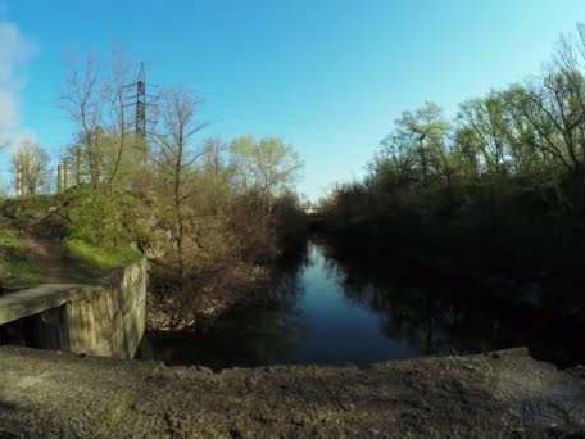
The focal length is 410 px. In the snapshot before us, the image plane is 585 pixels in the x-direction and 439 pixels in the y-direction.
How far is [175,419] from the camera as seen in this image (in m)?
2.83

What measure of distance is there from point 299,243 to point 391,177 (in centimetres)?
1414

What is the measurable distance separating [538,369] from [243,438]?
2.53 metres

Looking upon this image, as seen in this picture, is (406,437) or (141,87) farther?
(141,87)

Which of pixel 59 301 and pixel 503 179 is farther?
pixel 503 179

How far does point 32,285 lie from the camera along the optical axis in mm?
9544

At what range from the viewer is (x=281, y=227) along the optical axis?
43.8m

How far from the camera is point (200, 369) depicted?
3.75m

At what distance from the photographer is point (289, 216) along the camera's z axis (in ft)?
163

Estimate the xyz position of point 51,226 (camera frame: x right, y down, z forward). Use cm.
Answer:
(-914, 27, 1547)

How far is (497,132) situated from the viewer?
3086cm

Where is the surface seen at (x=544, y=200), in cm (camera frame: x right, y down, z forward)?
(1251, -92, 2063)

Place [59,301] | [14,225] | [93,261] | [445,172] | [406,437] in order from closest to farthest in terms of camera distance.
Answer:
[406,437], [59,301], [93,261], [14,225], [445,172]

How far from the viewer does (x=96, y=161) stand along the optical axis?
53.3ft

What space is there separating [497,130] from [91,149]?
2746 centimetres

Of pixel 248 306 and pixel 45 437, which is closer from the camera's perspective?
pixel 45 437

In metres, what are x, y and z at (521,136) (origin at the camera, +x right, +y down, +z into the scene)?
(15.20, -5.49, 27.56)

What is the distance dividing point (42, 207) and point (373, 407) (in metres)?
20.4

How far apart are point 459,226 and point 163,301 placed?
63.2ft

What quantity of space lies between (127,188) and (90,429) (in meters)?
18.2

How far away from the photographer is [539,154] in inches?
1112

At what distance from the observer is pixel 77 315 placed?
347 inches

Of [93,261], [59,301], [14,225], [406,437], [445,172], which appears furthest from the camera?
[445,172]
